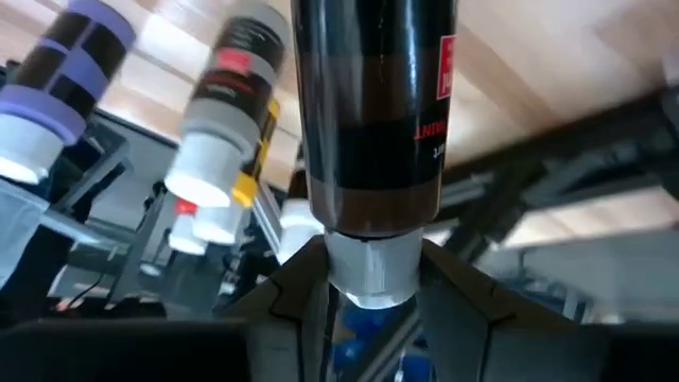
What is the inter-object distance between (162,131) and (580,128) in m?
0.313

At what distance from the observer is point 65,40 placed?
17.1 centimetres

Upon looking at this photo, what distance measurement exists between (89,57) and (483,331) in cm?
21.5

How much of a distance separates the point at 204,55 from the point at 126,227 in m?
2.405

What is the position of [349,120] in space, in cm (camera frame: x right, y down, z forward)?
(0.2, -1.5, 7.3)

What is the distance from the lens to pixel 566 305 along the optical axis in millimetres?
1708

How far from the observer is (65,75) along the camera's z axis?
16.7 centimetres

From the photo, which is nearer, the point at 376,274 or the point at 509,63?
the point at 376,274

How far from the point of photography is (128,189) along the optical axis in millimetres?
2158

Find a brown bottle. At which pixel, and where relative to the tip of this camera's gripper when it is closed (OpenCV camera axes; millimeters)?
[373,118], offset (-4, -34, -38)

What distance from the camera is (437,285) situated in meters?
0.081

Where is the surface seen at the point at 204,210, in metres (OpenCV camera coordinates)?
(-0.080, 0.010, 0.201)

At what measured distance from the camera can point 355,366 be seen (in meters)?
0.269

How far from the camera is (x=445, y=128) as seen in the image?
0.261 ft

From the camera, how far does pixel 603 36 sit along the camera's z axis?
6.19 inches

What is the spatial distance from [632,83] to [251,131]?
19.4cm

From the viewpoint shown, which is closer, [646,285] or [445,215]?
[445,215]

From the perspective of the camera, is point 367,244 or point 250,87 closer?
point 367,244
